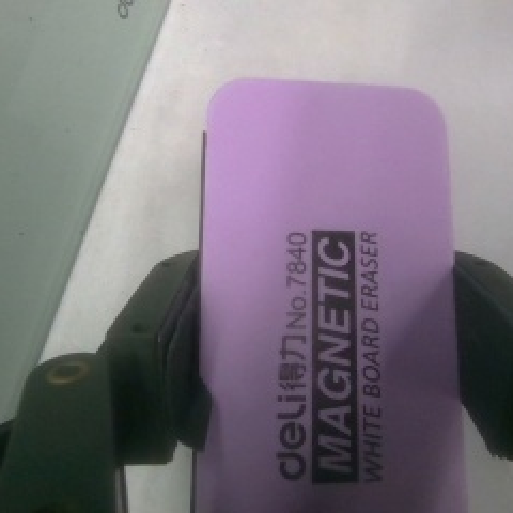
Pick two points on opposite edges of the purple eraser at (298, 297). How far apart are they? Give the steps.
Physical size ≈ 4.4 cm
Edges: (201, 297), (452, 297)
Size in pixels = 452 - 201 = 251 px
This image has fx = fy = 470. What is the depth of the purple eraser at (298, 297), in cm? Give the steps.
Depth = focal length × physical size / size in pixels = 470 × 4.4 / 251 = 8.2 cm
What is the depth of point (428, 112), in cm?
8.7
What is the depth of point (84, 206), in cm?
12.5
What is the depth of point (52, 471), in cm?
4.7
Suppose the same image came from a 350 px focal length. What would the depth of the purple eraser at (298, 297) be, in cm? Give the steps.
Depth = focal length × physical size / size in pixels = 350 × 4.4 / 251 = 6.1 cm
